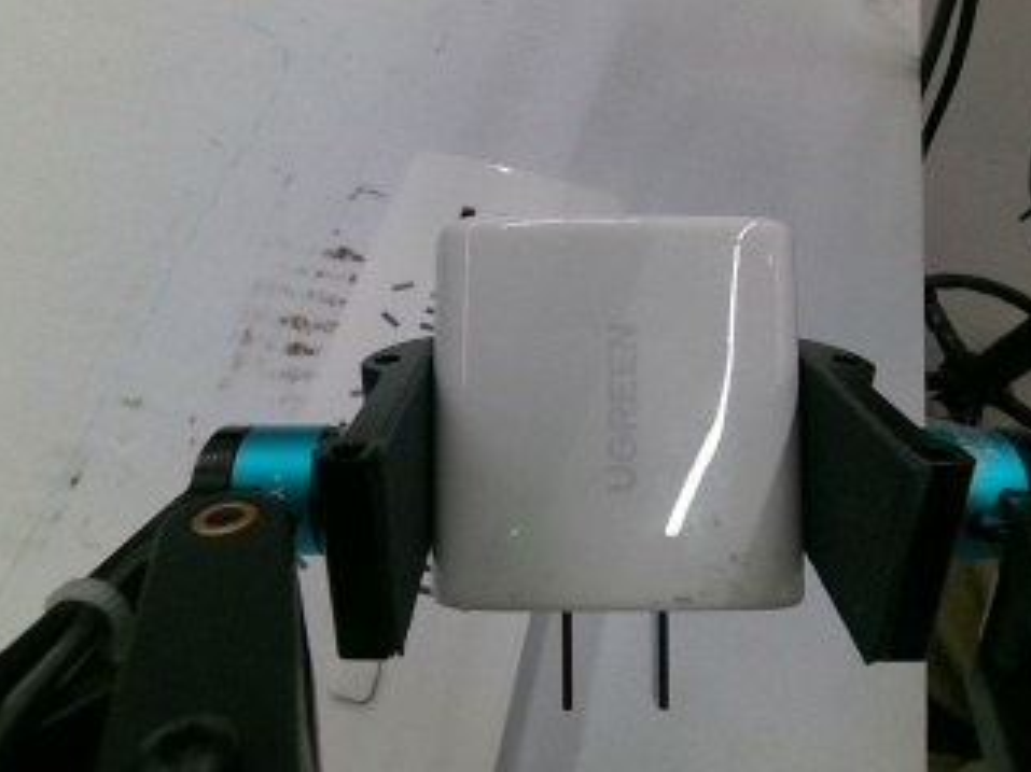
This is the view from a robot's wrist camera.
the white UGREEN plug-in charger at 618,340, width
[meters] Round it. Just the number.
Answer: 0.05
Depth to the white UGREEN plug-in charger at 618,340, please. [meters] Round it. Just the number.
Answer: 0.09
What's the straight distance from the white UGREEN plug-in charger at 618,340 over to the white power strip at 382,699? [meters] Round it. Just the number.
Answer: 0.15
